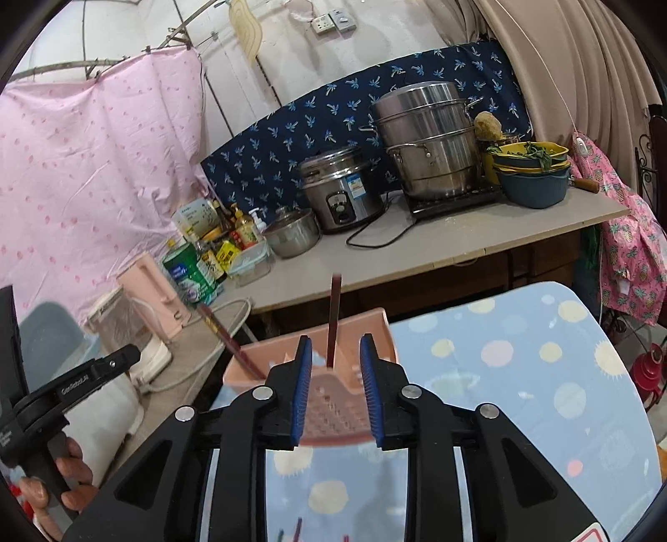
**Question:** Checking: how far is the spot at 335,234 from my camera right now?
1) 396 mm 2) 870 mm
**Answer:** 2

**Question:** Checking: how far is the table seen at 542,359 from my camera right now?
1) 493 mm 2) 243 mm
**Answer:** 2

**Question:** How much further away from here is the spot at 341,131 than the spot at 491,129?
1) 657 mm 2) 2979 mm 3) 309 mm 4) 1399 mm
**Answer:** 3

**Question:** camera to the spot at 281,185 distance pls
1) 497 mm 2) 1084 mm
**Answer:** 2

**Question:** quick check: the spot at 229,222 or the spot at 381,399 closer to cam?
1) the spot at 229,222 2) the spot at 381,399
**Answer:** 2

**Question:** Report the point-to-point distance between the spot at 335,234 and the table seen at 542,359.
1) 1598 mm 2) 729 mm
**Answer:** 2

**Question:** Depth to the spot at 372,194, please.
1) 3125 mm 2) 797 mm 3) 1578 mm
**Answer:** 2

